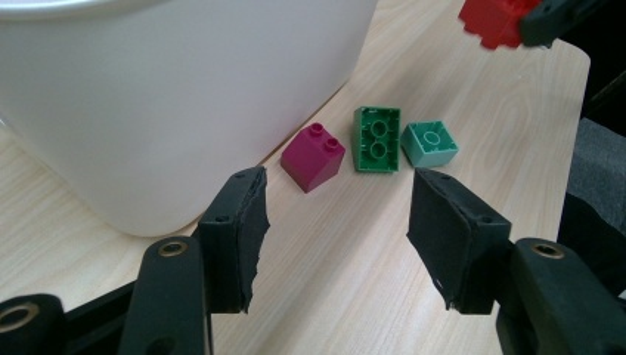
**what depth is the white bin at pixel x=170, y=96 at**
0.119 metres.

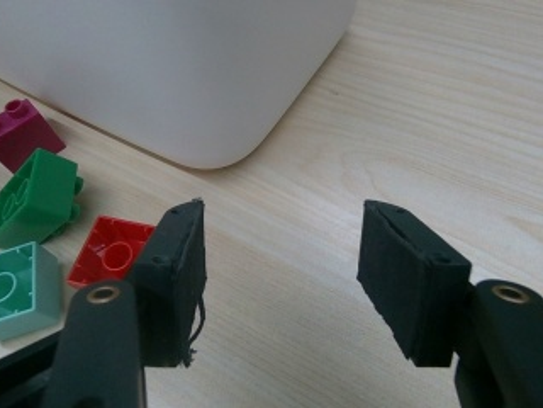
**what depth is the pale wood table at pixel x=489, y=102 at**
0.214 metres.

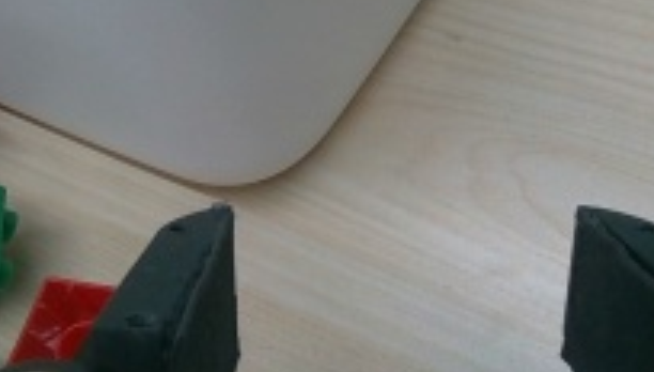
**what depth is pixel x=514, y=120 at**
0.215 metres.

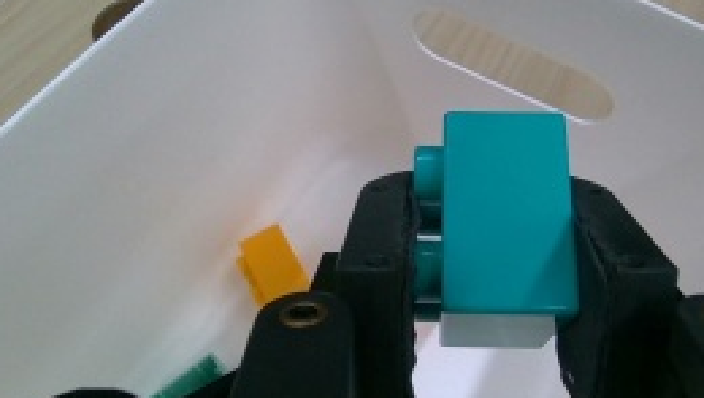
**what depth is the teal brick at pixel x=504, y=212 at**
0.092 metres.

